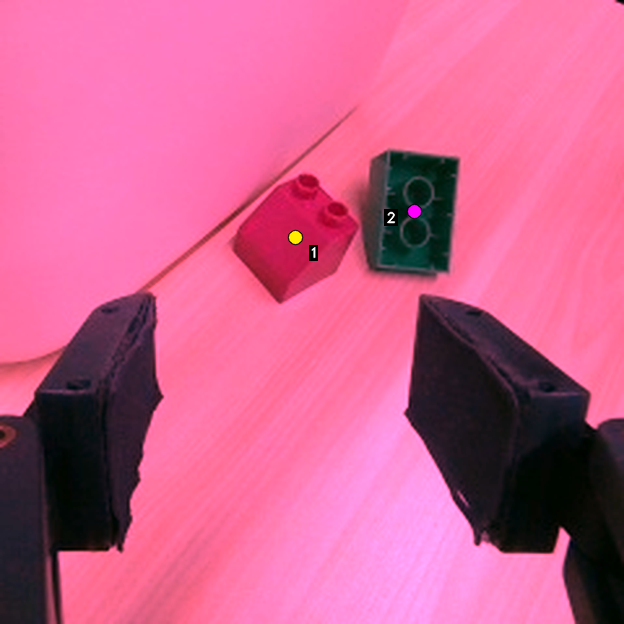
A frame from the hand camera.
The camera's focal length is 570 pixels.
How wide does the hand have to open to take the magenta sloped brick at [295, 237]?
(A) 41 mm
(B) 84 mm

A

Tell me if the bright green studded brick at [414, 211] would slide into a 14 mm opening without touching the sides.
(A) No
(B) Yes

A

